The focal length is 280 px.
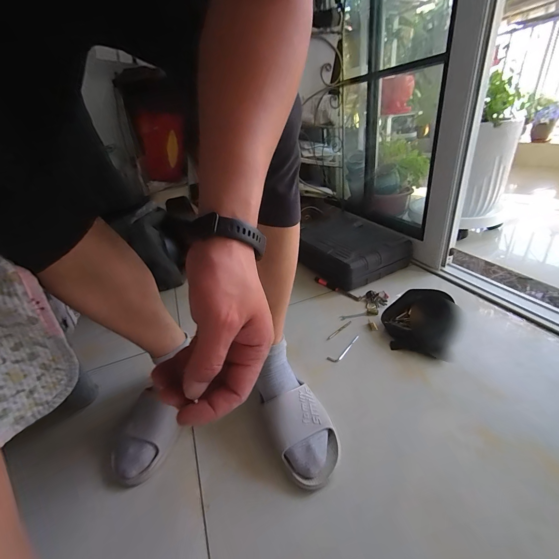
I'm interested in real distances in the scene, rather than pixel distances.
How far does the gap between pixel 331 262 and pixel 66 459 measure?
79.2 cm

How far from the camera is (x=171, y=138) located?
1.692m

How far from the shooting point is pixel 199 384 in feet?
0.693

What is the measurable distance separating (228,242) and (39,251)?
349mm

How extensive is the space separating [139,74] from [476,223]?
195.4cm

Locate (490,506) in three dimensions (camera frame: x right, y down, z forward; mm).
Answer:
(300, 323, 404)

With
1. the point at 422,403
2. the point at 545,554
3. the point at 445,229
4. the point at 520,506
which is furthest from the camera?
the point at 445,229

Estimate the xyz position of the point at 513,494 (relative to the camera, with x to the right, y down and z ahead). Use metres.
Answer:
(0.335, 0.308, 0.406)

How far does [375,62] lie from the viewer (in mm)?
952

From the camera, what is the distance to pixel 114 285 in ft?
1.429

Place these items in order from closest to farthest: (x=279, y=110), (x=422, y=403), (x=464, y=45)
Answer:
(x=279, y=110)
(x=422, y=403)
(x=464, y=45)

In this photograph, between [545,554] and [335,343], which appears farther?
[335,343]

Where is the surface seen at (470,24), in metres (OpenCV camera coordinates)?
(0.427, -0.572, 0.636)

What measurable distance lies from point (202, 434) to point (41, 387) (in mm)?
278

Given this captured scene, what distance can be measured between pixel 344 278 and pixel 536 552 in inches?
25.30

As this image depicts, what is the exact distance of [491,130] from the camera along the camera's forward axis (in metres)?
0.965

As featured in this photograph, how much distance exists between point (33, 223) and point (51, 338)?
6.63 inches

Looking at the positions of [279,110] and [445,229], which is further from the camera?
[445,229]

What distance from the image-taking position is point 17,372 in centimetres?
42.7

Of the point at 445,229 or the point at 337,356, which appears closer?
the point at 337,356

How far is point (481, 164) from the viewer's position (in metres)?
1.028

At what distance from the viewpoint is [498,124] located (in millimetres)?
929

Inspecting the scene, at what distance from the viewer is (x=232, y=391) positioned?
0.731 ft
